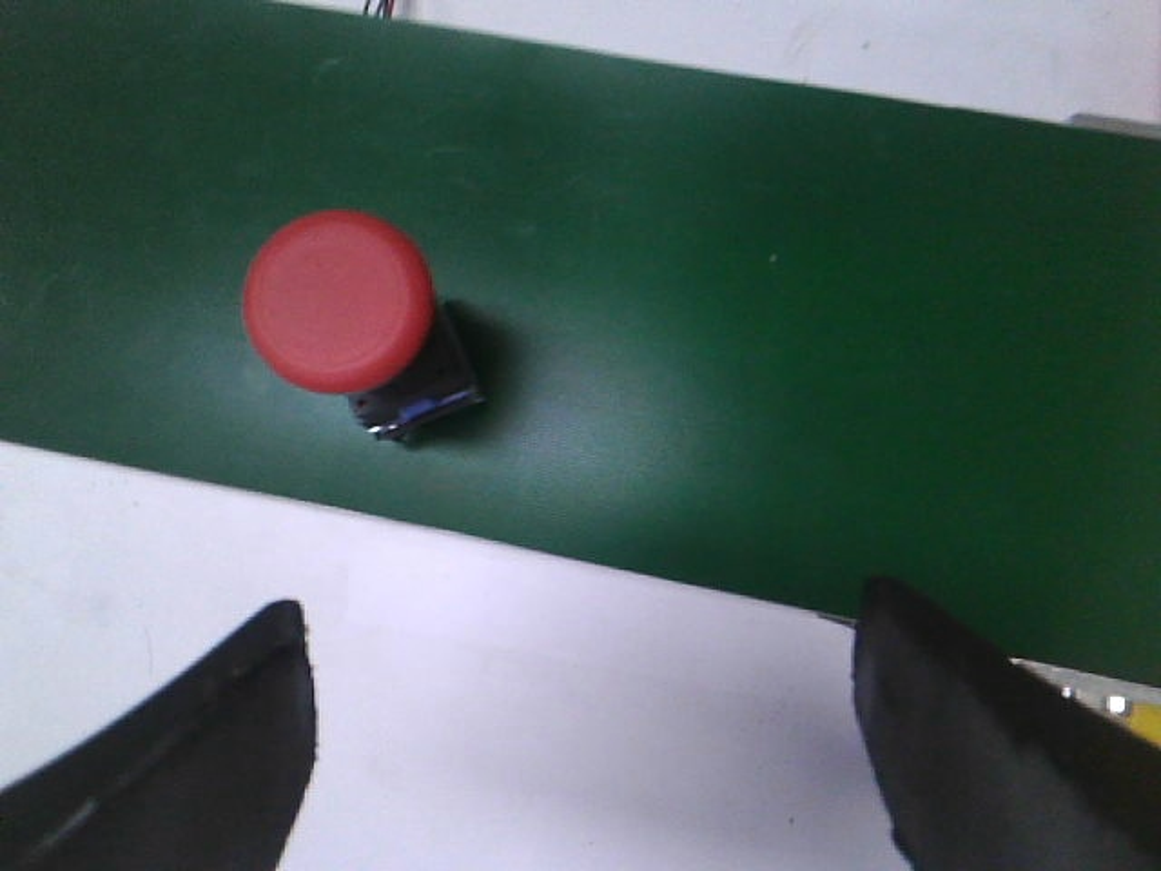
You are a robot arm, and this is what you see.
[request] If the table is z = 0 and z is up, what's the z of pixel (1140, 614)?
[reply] 69 millimeters
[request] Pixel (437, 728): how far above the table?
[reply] 0 millimeters
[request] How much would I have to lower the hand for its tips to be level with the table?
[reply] 194 millimeters
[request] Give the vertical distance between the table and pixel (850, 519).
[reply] 69 millimeters
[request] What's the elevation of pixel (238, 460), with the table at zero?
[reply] 69 millimeters
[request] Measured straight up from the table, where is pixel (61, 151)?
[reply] 67 millimeters
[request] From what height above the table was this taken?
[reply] 314 millimeters
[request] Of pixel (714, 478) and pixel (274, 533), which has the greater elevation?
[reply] pixel (714, 478)
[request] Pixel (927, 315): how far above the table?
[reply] 68 millimeters
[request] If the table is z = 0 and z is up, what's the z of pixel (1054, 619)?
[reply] 69 millimeters
